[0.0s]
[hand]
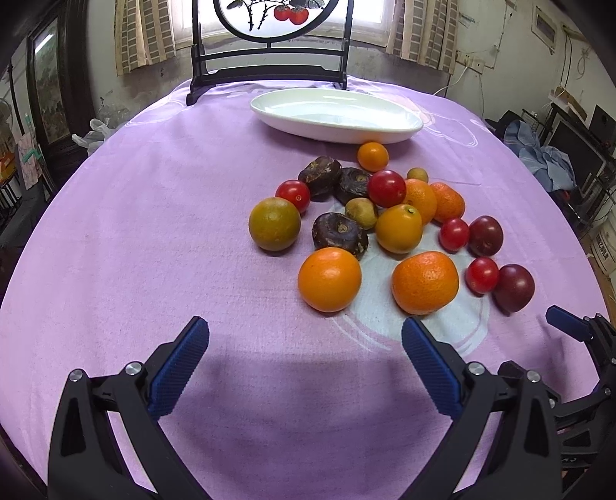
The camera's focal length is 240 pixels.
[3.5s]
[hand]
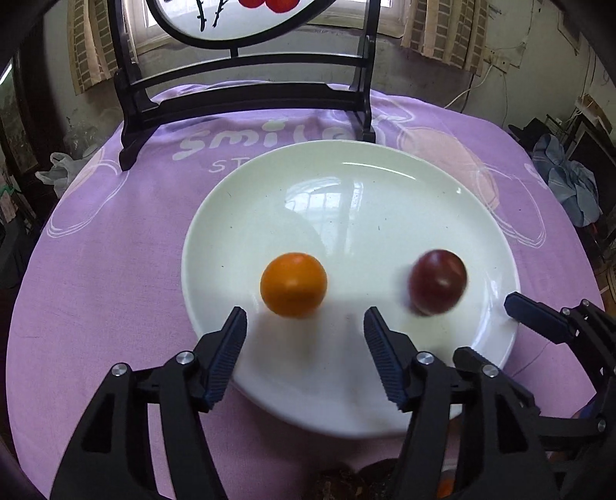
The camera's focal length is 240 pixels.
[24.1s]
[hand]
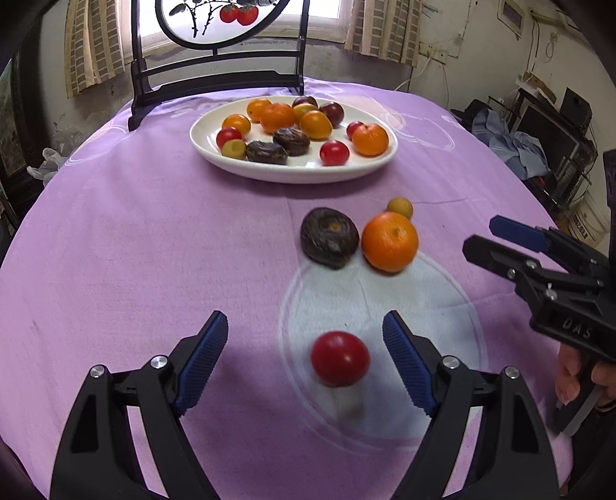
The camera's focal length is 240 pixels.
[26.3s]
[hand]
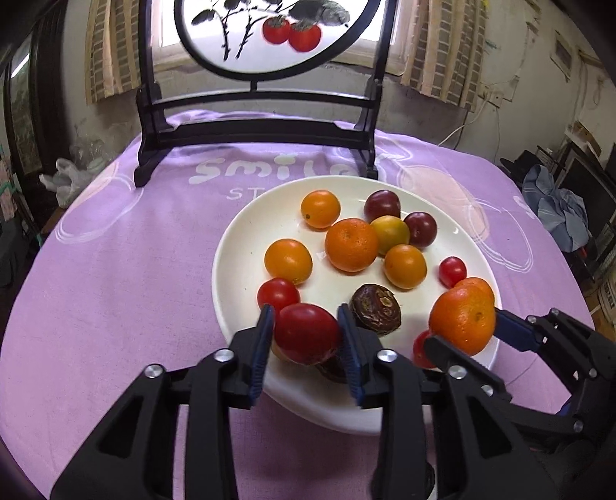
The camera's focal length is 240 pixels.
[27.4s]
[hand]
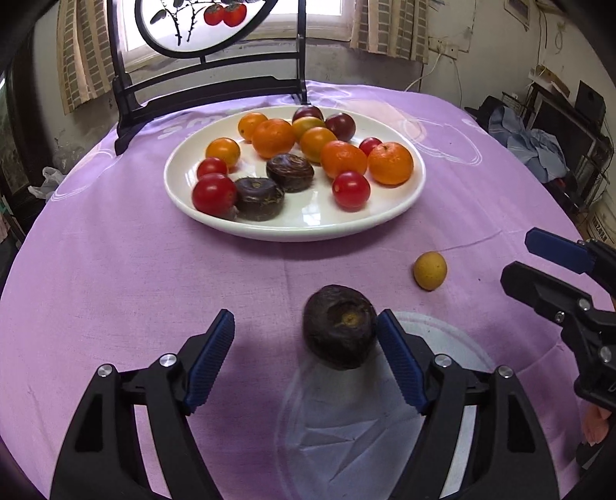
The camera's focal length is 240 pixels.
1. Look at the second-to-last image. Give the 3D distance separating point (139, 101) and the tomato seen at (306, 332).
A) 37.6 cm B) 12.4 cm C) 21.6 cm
A)
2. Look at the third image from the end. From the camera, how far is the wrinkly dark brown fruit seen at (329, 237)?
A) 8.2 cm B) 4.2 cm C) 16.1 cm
C)
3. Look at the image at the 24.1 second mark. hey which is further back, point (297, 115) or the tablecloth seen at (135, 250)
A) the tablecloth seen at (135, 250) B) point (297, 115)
B)
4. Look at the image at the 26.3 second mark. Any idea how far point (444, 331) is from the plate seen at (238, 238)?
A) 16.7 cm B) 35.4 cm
A)
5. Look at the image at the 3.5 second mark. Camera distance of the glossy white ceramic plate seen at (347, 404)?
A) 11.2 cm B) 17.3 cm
A)
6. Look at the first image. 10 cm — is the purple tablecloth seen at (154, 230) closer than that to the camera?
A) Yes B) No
B)
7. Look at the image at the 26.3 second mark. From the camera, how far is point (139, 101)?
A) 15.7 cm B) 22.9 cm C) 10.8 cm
B)
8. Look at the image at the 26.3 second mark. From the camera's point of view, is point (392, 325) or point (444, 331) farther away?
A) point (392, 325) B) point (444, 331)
A)
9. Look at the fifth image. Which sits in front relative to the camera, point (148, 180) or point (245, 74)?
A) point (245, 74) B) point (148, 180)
B)
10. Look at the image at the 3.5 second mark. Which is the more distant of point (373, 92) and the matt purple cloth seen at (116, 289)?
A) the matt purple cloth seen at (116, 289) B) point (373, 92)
B)
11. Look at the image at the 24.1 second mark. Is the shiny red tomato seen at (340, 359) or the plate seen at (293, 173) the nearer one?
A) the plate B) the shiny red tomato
B)
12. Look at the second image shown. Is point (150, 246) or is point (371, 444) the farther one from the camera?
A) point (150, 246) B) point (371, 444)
A)
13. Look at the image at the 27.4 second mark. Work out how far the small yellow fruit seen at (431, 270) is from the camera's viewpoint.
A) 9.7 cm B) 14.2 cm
B)
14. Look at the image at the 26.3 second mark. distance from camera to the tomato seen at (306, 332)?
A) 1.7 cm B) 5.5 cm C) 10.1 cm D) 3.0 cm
C)
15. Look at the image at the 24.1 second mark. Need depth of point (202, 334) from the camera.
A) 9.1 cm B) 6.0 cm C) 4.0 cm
A)
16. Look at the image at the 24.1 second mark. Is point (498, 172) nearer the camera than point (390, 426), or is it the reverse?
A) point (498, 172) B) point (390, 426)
B)
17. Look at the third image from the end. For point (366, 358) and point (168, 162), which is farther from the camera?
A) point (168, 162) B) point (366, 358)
A)
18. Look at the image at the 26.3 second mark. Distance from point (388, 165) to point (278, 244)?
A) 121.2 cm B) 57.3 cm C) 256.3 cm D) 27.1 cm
D)
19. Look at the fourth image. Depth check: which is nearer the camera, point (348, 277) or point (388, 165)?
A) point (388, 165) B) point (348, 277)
B)
